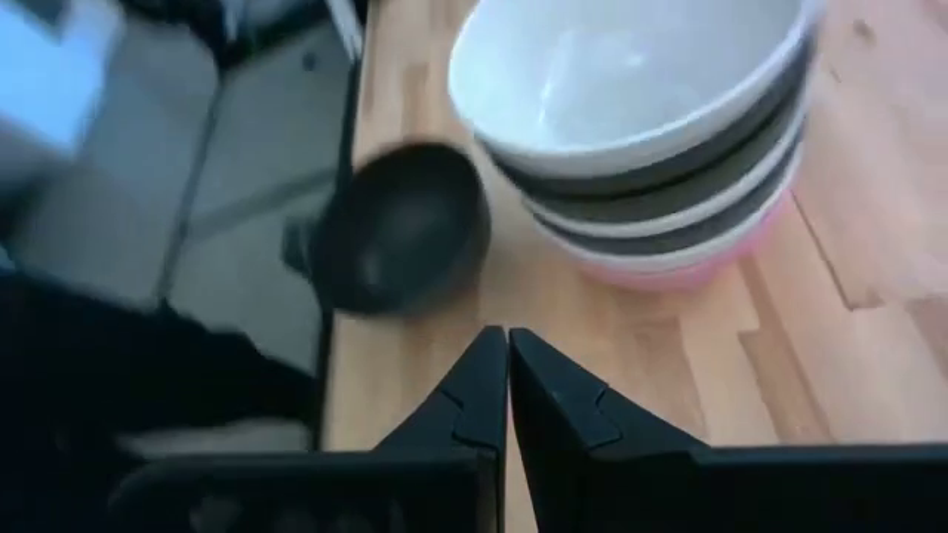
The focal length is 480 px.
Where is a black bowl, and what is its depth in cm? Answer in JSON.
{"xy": [390, 253], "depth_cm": 40.4}
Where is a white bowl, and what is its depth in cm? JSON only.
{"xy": [600, 83], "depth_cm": 27.5}
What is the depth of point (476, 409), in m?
0.068
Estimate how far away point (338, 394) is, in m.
0.392
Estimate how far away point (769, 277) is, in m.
0.292
